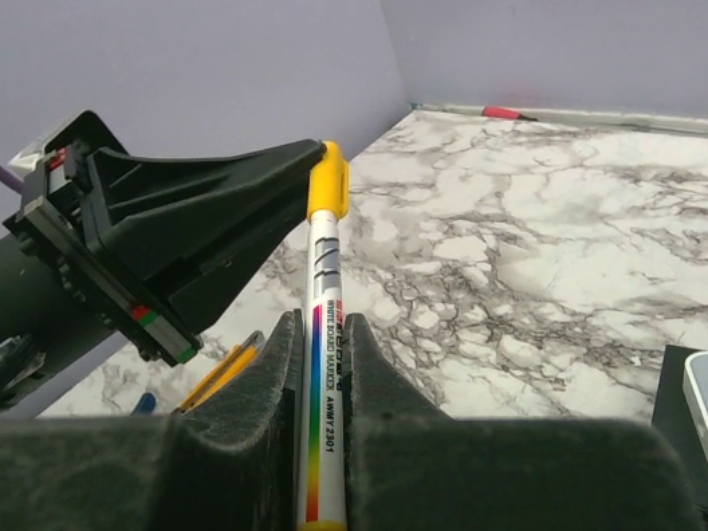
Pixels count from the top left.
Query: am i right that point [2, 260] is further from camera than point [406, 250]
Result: No.
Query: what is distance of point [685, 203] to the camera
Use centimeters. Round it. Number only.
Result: 48
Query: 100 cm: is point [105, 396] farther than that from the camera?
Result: No.
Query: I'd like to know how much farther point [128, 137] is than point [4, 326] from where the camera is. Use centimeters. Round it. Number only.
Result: 40
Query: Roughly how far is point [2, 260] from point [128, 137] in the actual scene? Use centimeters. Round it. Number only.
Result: 43
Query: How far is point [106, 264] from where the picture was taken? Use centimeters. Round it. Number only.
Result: 17
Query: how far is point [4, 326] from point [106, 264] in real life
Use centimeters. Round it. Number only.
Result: 5
